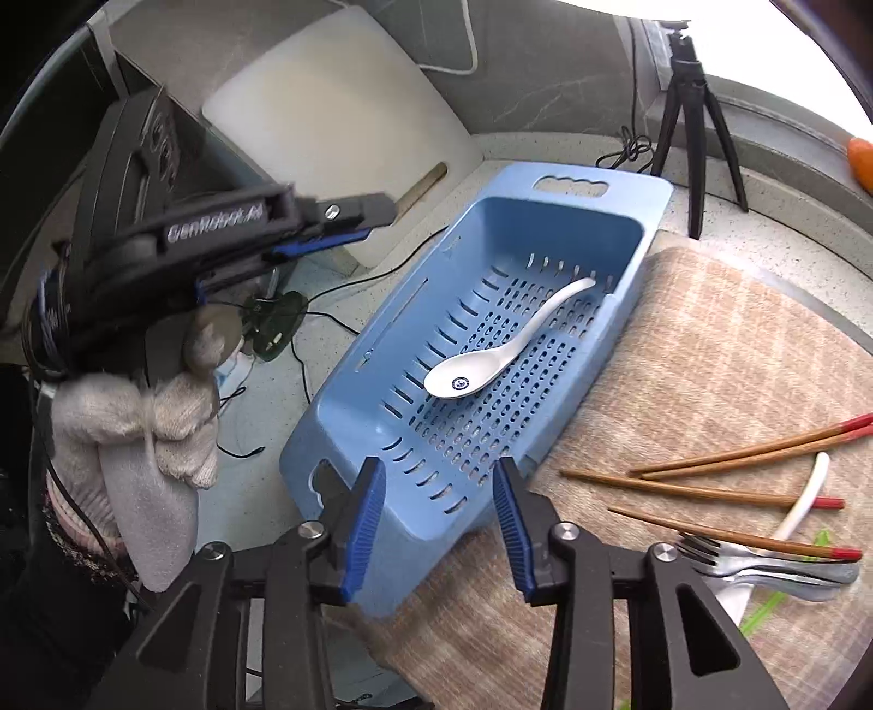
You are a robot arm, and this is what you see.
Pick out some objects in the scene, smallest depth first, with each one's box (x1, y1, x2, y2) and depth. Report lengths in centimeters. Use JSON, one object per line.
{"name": "blue plastic basket", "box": [280, 163, 672, 616], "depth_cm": 28.0}
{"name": "white spoon", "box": [424, 277, 596, 399], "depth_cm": 28.2}

